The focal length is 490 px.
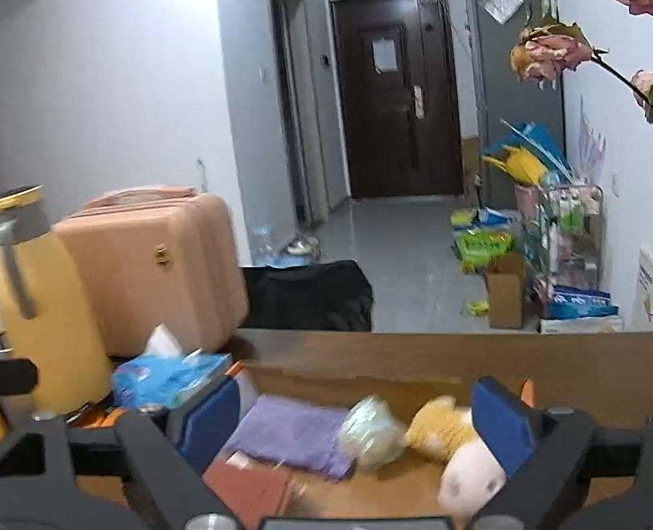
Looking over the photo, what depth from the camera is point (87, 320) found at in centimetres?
61.6

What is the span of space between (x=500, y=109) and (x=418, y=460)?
2699 millimetres

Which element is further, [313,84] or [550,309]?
[313,84]

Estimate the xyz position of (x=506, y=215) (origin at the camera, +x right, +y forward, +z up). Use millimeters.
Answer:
(1069, 2779, 301)

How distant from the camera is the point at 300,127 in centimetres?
394.4

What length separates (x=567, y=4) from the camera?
2.024 meters

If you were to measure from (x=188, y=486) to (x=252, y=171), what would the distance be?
3.104 metres

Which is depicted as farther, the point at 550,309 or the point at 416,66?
the point at 416,66

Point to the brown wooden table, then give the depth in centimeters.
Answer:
(619,368), 53.3 centimeters

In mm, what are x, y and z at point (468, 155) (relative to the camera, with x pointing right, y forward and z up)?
(1265, 4206, 993)

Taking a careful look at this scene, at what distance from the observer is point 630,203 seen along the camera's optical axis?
1428 millimetres

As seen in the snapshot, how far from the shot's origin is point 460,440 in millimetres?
412

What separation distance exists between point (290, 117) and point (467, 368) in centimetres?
344.3

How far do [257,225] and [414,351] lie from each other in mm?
2569

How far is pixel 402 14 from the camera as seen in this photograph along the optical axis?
13.657 ft

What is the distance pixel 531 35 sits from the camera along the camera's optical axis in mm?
348

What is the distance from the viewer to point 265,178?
10.726ft

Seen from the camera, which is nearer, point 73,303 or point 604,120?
point 73,303
